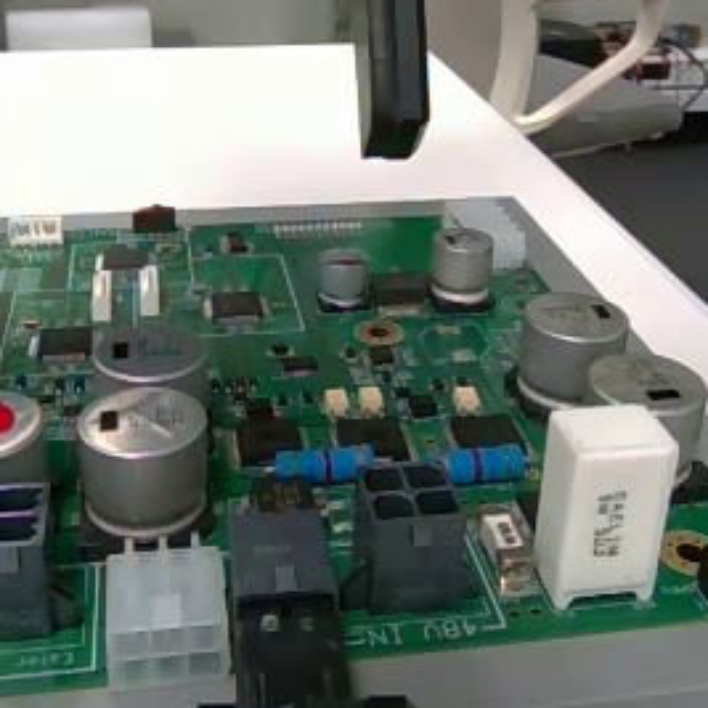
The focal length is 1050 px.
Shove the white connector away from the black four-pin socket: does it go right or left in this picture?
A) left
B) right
A

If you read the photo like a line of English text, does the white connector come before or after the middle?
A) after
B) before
B

